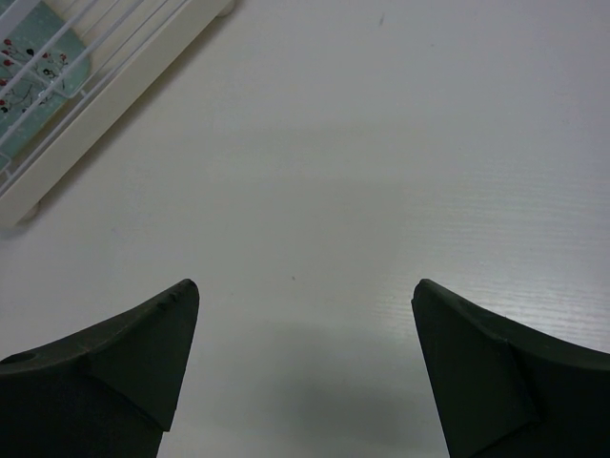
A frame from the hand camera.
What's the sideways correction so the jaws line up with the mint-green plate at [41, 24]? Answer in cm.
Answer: For the mint-green plate at [41, 24]: 22.9 cm to the left.
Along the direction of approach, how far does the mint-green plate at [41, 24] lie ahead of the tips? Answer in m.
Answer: About 0.270 m.
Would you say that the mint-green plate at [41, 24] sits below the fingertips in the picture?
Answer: No.
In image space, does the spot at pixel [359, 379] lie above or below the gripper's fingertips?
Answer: The spot at pixel [359, 379] appears below the gripper's fingertips in the 2D image.
